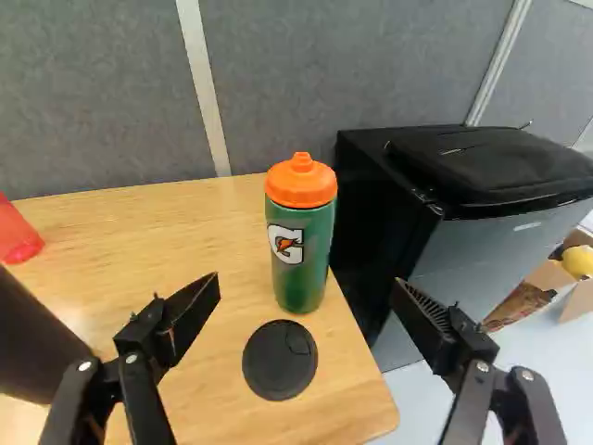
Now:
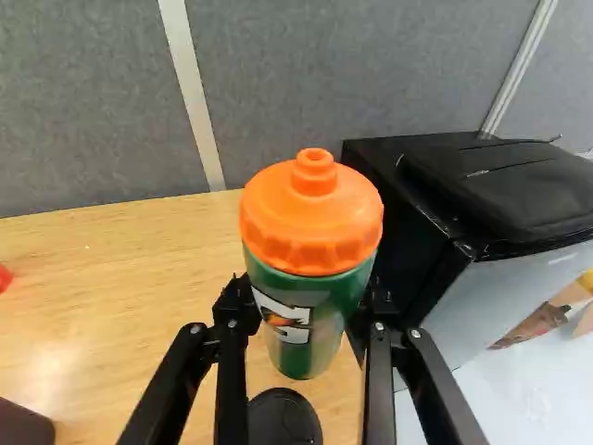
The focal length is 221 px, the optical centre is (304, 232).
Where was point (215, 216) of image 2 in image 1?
[223, 196]
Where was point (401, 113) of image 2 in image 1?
[390, 106]
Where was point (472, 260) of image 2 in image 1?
[441, 217]
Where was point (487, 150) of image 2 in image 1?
[462, 134]
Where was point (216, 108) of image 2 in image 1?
[224, 99]
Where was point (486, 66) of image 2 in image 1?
[467, 63]
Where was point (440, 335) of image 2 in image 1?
hidden
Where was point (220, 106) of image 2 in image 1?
[227, 98]
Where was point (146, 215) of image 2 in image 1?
[161, 195]
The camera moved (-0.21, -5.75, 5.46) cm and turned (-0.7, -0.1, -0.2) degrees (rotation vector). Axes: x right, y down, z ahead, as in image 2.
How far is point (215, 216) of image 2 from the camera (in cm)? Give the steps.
In image 1: (223, 196)
Lens distortion: small
Without the rotation = (223, 196) rotated by (0.7, 0.1, 0.2) degrees = (223, 193)
Parallax in y = 193 − 216 = -23 px
Pixels from centre = 193 − 232 = -39 px
Depth = (focal length × move down − pixels from centre × move ahead) ÷ parallax = (221 × (-5.75) − (-39) × 5.46) ÷ (-23) = (-1270.75 − (-212.94)) ÷ (-23) = -1057.81 ÷ (-23) = 46.0 cm
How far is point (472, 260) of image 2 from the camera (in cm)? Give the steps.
In image 1: (441, 217)
Lens distortion: small
Without the rotation = (441, 217) rotated by (0.7, 0.1, 0.2) degrees = (442, 215)
Parallax in y = 215 − 260 = -45 px
Pixels from centre = 215 − 232 = -17 px
Depth = (focal length × move down − pixels from centre × move ahead) ÷ parallax = (221 × (-5.75) − (-17) × 5.46) ÷ (-45) = (-1270.75 − (-92.82)) ÷ (-45) = -1177.93 ÷ (-45) = 26.2 cm
